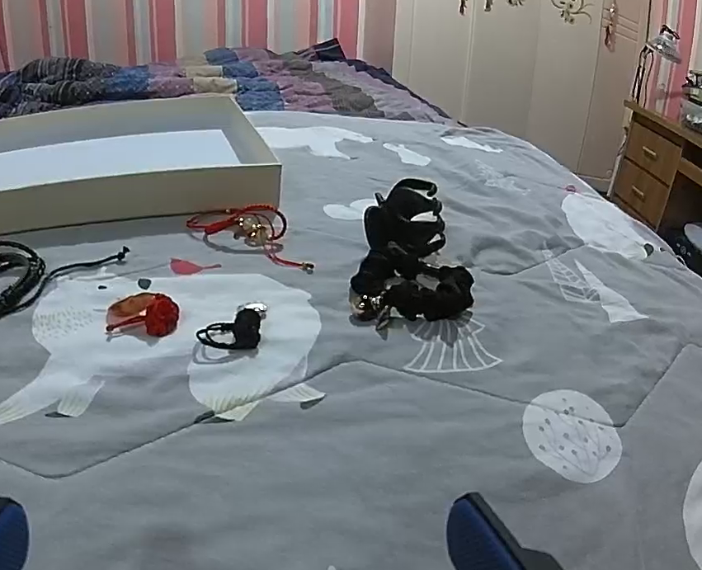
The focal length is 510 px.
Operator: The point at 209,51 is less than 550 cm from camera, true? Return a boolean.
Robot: True
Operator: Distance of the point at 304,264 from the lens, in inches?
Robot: 11.7
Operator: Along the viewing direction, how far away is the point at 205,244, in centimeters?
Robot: 30.8
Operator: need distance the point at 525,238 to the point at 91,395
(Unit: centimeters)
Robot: 32.1
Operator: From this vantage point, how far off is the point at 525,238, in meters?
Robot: 0.379
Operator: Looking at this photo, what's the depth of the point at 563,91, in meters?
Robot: 2.571
